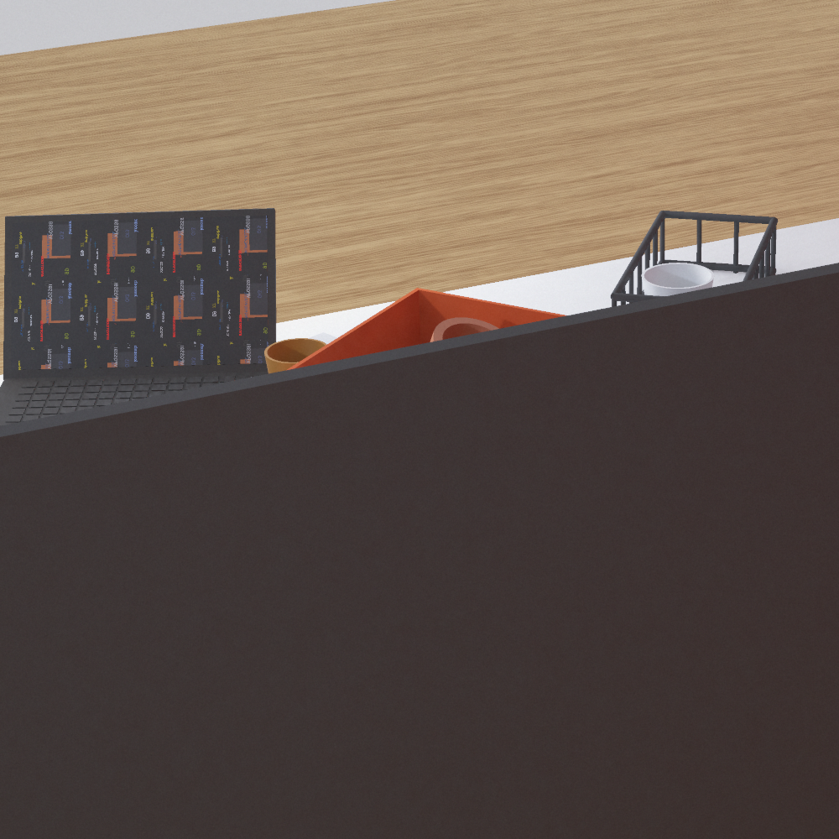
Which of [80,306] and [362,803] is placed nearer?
[362,803]

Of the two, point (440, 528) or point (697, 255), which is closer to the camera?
point (440, 528)

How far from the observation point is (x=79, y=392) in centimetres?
253.8

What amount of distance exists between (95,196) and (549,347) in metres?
3.768

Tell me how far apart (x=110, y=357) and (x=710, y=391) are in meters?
0.903

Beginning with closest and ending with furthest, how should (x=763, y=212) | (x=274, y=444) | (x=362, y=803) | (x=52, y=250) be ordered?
(x=274, y=444) → (x=362, y=803) → (x=52, y=250) → (x=763, y=212)

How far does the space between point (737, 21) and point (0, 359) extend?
9.938ft

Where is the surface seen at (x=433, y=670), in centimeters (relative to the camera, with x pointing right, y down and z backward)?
(1.2, 21.5, -191.4)

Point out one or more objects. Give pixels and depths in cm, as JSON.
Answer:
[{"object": "laptop", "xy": [132, 305], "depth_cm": 259.2}]

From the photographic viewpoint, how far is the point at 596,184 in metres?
5.393

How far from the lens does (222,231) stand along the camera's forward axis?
260.3 cm

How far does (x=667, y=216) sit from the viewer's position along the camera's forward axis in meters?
2.824

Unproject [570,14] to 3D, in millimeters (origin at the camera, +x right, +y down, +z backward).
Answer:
(463, -1245, -6875)

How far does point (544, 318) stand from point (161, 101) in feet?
12.933

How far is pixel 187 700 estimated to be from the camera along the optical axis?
1830mm

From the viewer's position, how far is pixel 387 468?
5.971ft

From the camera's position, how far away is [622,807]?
2.054 meters

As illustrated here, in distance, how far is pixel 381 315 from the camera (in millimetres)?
2433
